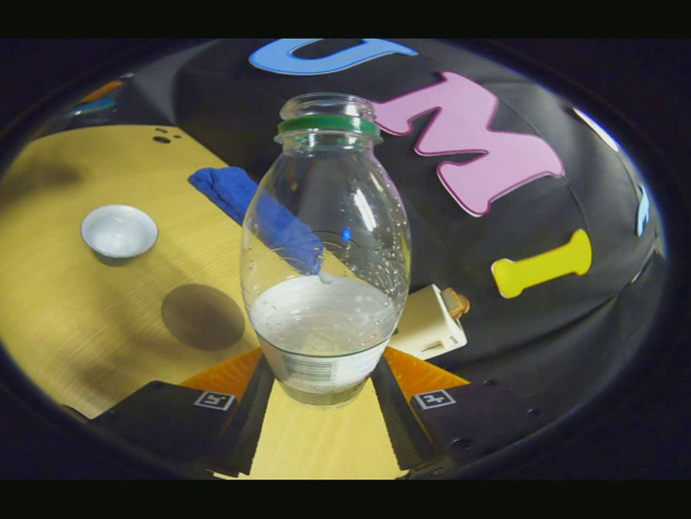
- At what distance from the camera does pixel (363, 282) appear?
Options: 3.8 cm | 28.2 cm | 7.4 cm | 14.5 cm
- 7.4 cm
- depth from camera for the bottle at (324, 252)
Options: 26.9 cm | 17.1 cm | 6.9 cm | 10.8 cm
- 6.9 cm
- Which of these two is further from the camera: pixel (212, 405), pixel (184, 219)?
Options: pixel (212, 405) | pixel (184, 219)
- pixel (184, 219)
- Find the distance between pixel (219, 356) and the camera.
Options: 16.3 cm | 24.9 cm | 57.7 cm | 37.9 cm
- 16.3 cm
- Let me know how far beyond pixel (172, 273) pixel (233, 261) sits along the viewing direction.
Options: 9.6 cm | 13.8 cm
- 9.6 cm
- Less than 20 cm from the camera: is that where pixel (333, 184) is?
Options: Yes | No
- Yes
